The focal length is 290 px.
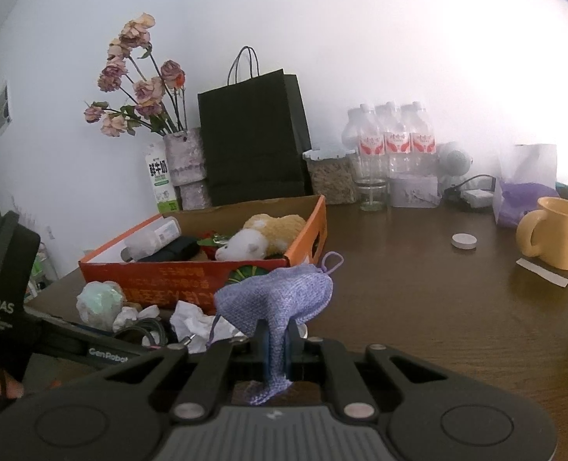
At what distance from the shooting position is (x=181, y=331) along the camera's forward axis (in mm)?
258

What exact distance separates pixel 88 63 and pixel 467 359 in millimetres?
1414

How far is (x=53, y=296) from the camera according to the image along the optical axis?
43.3 cm

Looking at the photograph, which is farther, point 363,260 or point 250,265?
point 363,260

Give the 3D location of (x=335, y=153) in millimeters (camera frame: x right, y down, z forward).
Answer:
(111, -169, 609)

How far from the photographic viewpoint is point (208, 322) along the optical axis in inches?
10.23

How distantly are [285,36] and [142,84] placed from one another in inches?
14.95

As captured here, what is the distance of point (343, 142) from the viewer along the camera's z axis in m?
0.707

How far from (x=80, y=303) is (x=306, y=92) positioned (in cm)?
67.2

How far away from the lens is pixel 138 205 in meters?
1.009

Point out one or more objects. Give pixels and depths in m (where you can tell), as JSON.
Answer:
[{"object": "yellow mug", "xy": [555, 237]}, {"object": "paper strip", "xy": [543, 274]}, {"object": "purple knit pouch", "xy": [275, 296]}, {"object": "black paper bag", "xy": [252, 136], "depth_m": 0.657}, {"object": "loose white cap", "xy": [464, 241], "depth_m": 0.365}]

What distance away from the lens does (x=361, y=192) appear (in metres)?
0.586

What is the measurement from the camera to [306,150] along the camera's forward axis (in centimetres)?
69.5

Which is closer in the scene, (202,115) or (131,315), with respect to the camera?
(131,315)

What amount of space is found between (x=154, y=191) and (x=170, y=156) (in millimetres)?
141

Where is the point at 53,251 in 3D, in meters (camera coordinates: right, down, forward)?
(-1.456, 0.097, 1.403)

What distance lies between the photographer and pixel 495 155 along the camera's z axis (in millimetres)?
571

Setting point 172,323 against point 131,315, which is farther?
point 131,315
